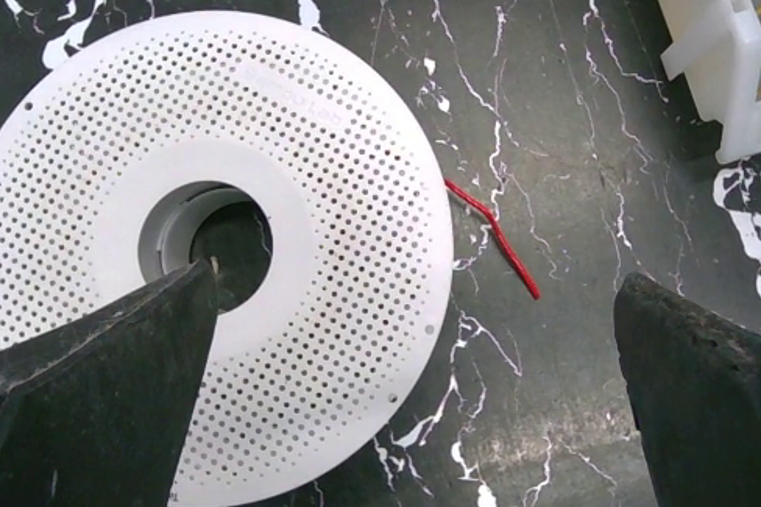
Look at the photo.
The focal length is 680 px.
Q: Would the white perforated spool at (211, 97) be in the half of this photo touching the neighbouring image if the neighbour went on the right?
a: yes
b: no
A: b
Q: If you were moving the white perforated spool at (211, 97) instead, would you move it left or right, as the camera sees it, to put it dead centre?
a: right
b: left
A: a
